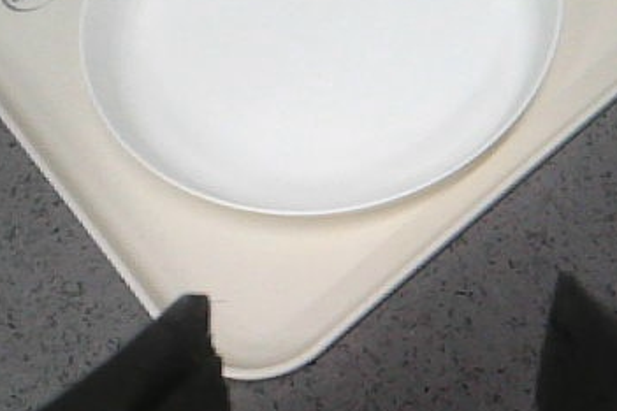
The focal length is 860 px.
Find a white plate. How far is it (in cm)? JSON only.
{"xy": [320, 21], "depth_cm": 34.6}
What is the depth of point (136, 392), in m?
0.086
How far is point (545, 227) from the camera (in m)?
0.300
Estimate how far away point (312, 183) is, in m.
0.311
